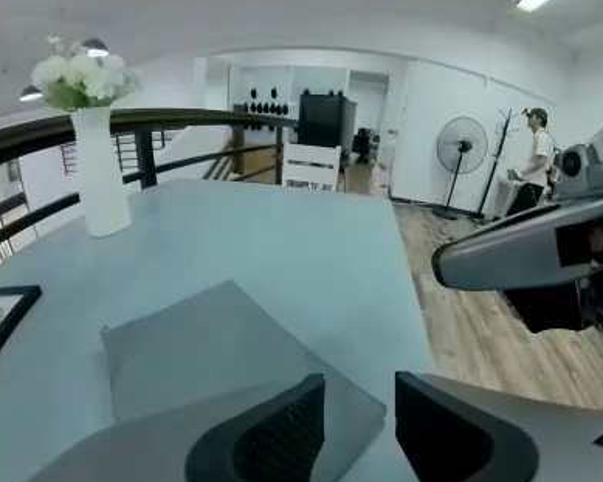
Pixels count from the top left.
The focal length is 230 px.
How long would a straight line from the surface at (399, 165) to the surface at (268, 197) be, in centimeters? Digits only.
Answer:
314
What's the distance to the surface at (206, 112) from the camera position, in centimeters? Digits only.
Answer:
108
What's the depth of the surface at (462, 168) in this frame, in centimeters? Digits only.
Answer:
276
